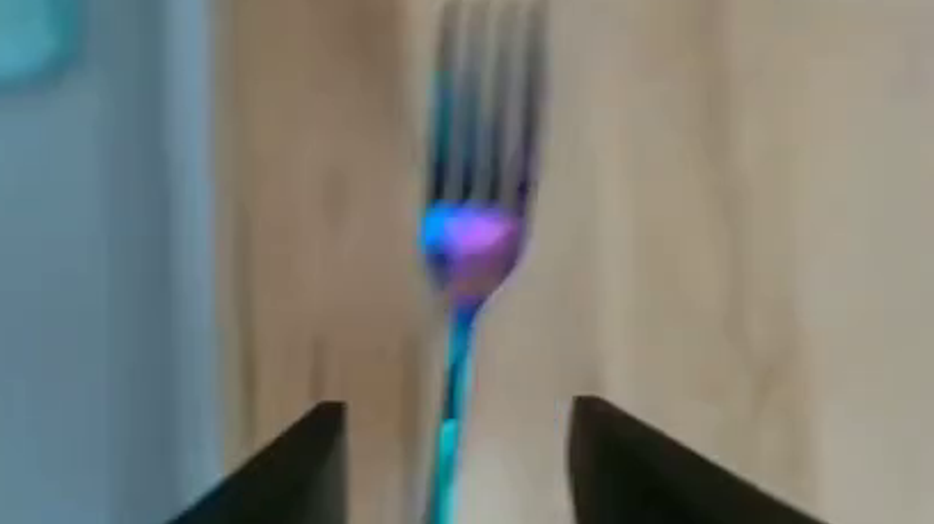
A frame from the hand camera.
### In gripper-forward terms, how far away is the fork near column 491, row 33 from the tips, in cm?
9.3 centimeters

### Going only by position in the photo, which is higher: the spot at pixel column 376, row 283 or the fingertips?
the spot at pixel column 376, row 283

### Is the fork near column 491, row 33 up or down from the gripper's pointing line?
up

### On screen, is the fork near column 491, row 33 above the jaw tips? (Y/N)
Y

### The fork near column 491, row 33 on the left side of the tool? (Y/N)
N

